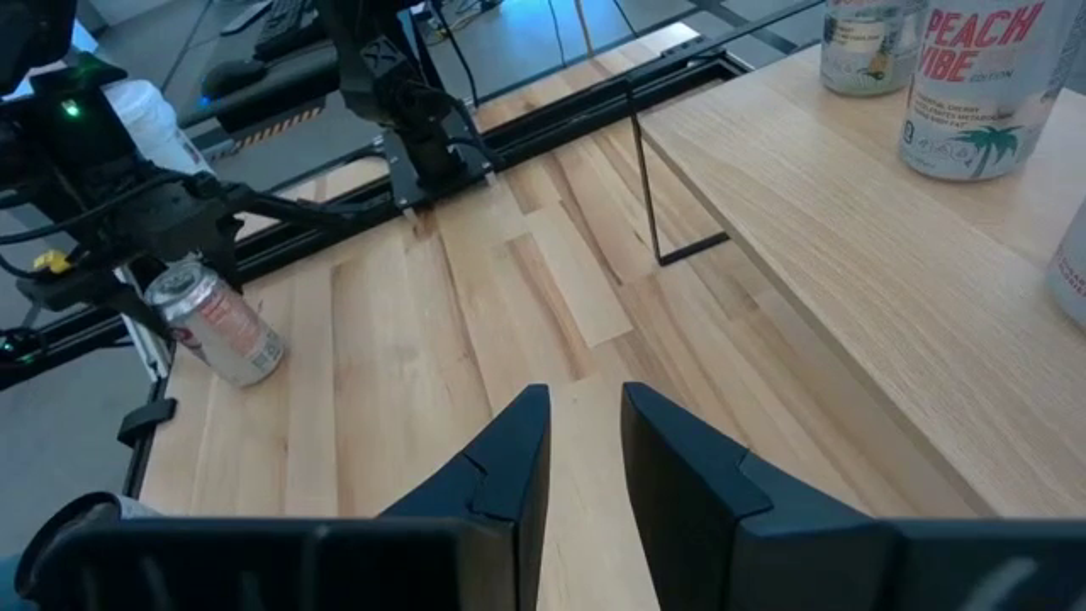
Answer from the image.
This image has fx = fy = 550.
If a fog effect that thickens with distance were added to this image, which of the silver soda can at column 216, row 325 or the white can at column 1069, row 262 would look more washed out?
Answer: the silver soda can
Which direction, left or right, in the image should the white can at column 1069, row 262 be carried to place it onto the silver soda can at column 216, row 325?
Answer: left
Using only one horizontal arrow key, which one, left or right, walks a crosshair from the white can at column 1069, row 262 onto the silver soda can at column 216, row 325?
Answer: left
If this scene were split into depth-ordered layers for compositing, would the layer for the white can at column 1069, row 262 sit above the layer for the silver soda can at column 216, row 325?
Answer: yes
